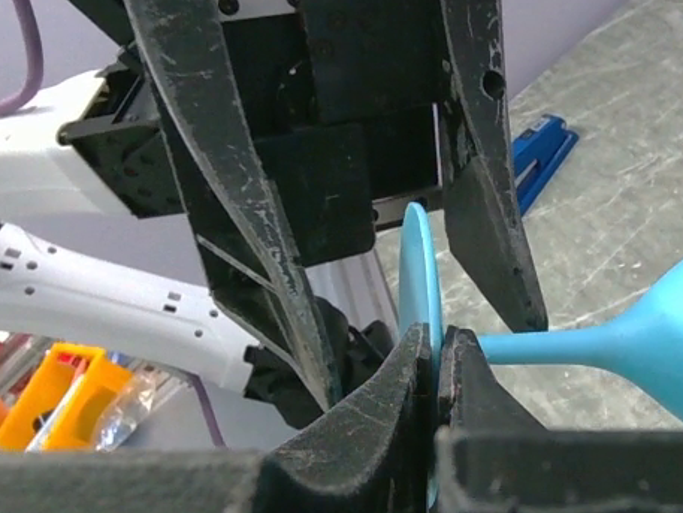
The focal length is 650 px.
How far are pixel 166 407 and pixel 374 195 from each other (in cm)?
70.5

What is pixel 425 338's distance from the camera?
0.448ft

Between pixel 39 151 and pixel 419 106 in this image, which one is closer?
pixel 419 106

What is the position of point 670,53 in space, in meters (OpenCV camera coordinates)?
(0.314, -0.197, 0.576)

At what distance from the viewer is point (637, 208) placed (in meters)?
0.50

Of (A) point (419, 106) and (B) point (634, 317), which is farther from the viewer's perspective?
(A) point (419, 106)

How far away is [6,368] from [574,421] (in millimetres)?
1057

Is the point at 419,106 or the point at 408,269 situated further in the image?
the point at 419,106

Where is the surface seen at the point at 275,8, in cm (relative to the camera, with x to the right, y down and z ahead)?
(-1.8, -7.2, 19.6)

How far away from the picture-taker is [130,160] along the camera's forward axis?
0.33 metres

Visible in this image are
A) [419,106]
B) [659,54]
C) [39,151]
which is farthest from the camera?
[659,54]

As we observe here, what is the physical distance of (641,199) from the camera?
50.5cm

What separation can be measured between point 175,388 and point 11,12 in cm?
45.5

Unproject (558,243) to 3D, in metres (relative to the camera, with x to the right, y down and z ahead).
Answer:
(0.190, -0.012, 0.547)

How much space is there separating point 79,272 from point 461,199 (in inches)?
13.74

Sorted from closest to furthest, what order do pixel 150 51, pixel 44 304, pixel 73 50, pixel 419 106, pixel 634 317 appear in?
1. pixel 634 317
2. pixel 150 51
3. pixel 419 106
4. pixel 44 304
5. pixel 73 50

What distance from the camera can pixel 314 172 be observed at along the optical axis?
21.9 centimetres

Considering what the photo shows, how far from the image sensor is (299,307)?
175 mm

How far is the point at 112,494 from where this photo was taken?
36 millimetres

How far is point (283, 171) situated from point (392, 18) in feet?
0.19

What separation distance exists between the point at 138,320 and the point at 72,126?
0.18 metres

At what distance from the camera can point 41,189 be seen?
36.4 cm

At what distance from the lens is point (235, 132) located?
18.5 centimetres
